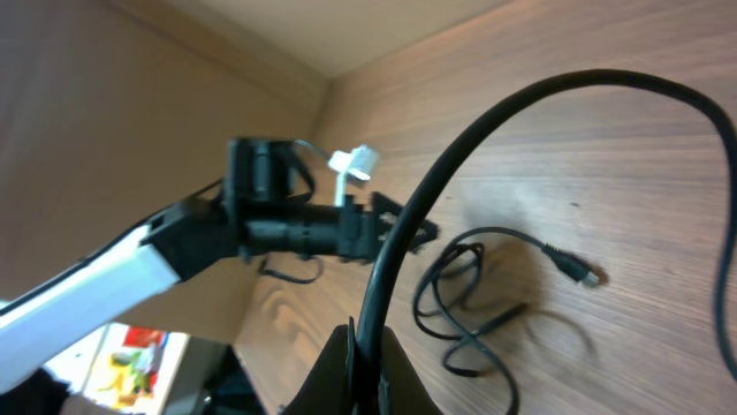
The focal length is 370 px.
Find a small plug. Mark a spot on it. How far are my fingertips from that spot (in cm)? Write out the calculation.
Where the fingertips would meet: at (364, 343), depth ≈ 9.5 cm
Small plug: at (574, 266), depth ≈ 34.4 cm
Forward = object depth − fingertip depth = 34.4 − 9.5 = 24.9 cm
Right of the fingertips ≈ 19.4 cm
Down from the fingertips ≈ 2.1 cm
Straight-line distance = √(forward² + right² + down²) = √(24.9² + 19.4² + 2.1²) = 31.6 cm
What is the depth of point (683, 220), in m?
0.293
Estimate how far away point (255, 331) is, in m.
0.919
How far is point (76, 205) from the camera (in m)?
0.805
